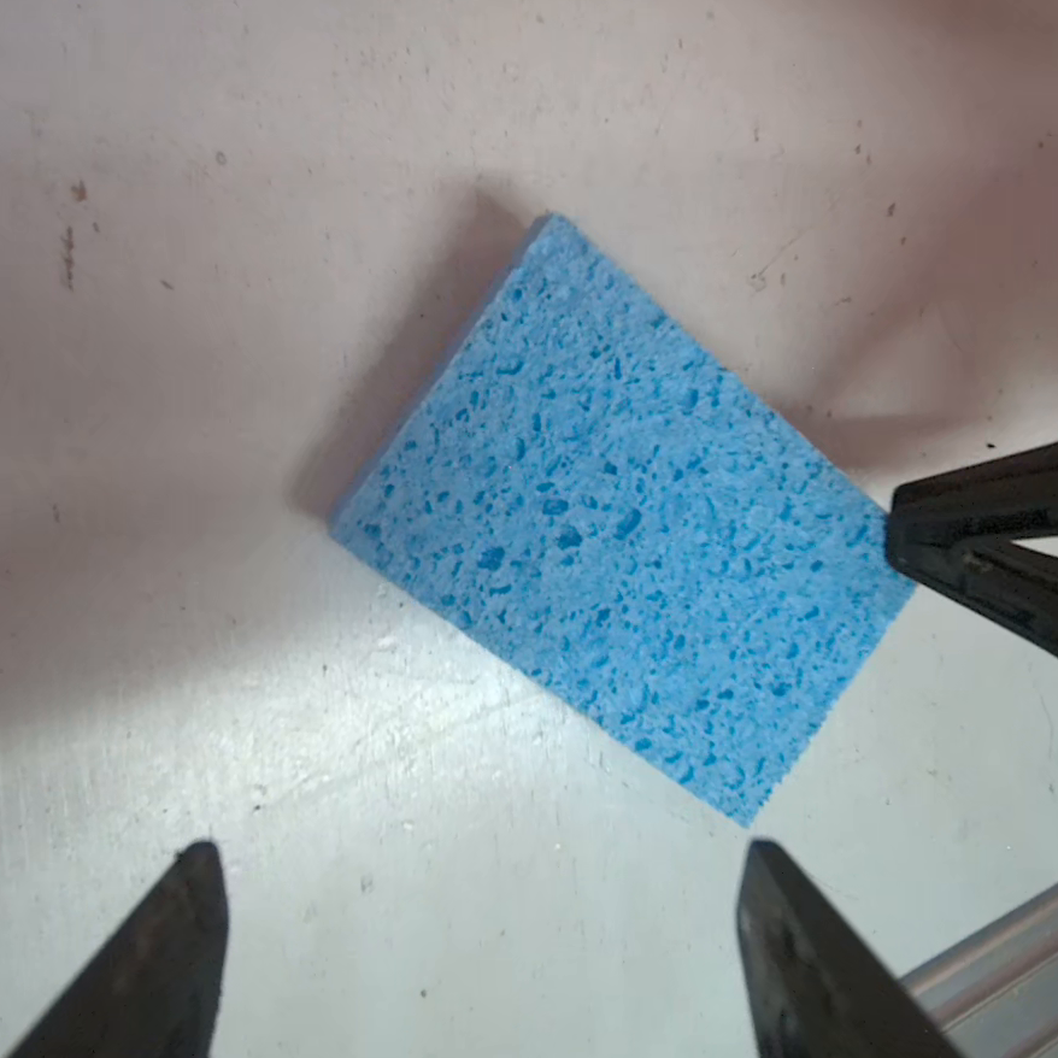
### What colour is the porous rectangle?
It is blue.

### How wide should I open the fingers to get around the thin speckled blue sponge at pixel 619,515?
7.5 centimetres.

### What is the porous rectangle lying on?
A pale, scuffed flat surface

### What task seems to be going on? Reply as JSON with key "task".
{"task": "handling a sponge with grippers"}

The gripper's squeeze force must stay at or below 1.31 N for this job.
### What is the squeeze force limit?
1.31 N

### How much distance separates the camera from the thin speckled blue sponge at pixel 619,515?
17.3 centimetres.

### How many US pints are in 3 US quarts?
6 pints

